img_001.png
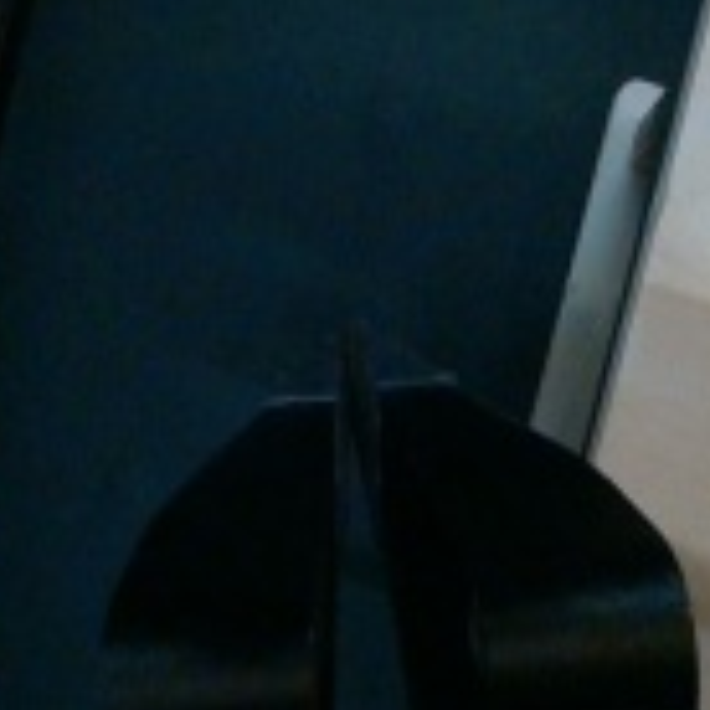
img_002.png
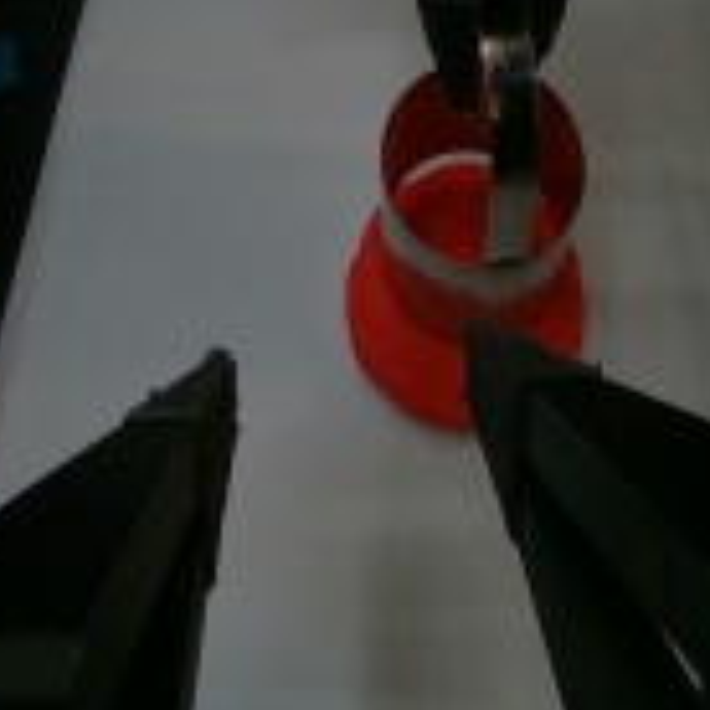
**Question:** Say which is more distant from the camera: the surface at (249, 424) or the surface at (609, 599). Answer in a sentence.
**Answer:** I think the surface at (249, 424).

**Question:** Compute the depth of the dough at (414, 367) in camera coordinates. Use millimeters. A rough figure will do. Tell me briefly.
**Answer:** Somewhere near 227 millimetres.

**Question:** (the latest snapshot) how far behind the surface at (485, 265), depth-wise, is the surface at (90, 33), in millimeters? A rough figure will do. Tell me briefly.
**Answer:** Roughly 108 millimetres.

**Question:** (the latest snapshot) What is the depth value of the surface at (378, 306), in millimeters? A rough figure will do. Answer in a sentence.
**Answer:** It's 233 millimetres away.

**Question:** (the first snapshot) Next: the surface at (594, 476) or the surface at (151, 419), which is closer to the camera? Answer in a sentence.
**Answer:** It's the surface at (594, 476).

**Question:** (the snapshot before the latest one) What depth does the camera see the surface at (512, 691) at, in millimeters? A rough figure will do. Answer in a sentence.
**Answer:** I'd say 74 millimetres.

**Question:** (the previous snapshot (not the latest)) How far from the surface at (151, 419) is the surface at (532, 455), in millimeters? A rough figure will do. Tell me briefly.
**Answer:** roughly 149 millimetres

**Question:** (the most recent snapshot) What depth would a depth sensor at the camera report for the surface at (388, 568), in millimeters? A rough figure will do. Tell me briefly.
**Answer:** Roughly 218 millimetres from the viewpoint.

